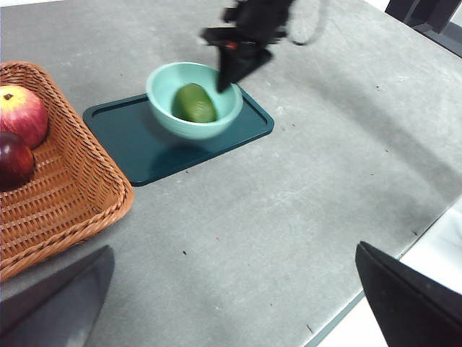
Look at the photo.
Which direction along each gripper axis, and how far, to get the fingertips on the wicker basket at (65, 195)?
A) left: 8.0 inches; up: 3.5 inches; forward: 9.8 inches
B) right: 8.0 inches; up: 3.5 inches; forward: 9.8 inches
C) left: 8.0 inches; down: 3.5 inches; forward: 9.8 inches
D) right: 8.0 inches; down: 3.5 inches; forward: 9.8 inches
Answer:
C
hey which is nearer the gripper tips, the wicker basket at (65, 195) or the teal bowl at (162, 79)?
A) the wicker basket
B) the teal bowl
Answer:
A
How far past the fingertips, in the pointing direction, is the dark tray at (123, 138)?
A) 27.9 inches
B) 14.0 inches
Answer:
B
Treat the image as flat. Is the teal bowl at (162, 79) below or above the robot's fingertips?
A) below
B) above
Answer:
B
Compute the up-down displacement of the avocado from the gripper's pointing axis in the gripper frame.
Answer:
Up: 0.1 inches.
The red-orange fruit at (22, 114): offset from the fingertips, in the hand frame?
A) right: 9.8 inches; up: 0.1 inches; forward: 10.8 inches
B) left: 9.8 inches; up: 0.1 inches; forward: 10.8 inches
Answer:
B
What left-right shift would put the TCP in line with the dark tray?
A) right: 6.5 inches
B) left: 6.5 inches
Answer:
B
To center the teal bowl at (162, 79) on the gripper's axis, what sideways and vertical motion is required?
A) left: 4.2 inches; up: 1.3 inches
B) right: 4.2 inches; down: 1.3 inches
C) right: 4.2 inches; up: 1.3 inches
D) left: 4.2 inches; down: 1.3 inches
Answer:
A
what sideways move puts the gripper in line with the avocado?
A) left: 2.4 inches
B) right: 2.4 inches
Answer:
A
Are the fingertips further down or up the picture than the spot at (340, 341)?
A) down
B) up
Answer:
B
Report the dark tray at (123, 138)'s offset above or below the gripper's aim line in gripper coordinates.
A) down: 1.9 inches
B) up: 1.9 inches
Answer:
A
